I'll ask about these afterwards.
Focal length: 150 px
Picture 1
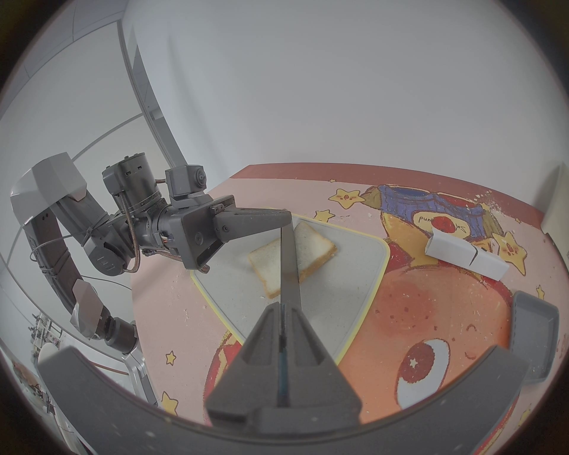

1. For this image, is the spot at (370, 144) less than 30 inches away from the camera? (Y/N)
Y
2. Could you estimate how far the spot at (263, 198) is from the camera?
The camera is 14.3 inches from the spot at (263, 198).
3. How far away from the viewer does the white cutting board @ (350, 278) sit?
About 6.2 inches.
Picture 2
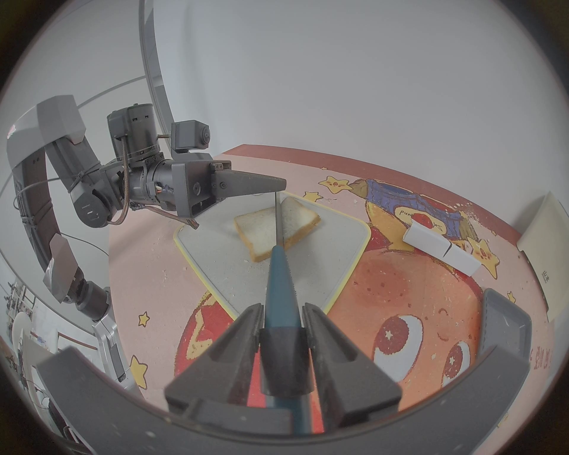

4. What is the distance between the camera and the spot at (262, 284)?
Close to 6.1 inches.
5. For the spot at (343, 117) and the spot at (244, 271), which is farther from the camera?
The spot at (343, 117), I'd say.
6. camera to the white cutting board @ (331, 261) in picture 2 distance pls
Roughly 6.6 inches from the viewpoint.
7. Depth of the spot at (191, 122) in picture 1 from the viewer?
Around 27.4 inches.
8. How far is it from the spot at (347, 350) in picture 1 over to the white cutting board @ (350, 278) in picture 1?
Somewhere around 2.9 inches.
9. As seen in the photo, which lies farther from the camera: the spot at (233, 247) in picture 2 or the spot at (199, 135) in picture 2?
The spot at (233, 247) in picture 2, it's more distant.
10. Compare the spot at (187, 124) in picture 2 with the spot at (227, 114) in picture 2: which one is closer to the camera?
The spot at (187, 124) in picture 2, by the look of it.
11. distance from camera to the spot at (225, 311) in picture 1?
6.6 inches from the camera.
